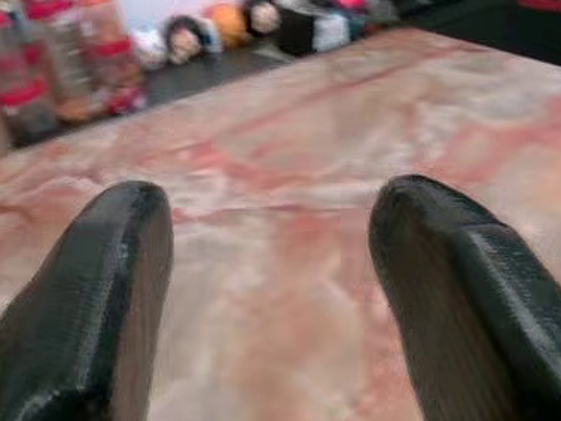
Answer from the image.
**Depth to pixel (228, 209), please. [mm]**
Roughly 524 mm.

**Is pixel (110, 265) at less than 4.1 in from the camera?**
Yes.

